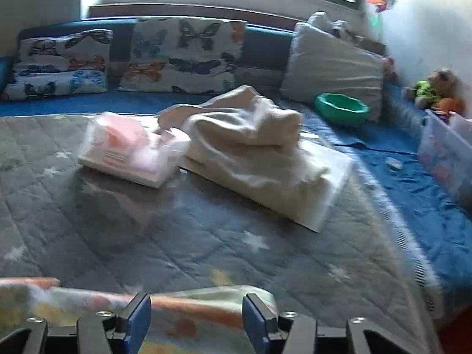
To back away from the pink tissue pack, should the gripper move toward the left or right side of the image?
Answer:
Right
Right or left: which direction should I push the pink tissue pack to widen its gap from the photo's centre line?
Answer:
Left
